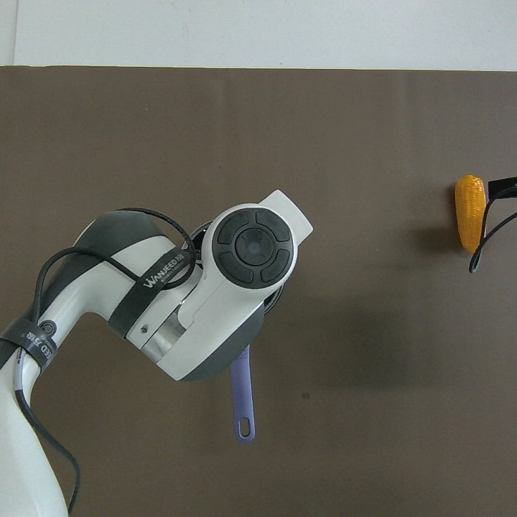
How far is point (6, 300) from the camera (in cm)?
85.7
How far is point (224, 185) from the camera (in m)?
0.898
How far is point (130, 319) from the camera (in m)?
0.439
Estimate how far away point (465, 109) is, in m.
0.925
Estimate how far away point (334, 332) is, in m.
0.862
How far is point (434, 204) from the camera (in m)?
0.897
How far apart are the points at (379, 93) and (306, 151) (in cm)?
18.0
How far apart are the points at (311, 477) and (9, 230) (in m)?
0.679
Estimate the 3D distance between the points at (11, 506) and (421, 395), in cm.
71.9
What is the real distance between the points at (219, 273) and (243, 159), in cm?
53.7
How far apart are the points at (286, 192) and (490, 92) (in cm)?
43.8
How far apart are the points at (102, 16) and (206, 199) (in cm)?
41.5
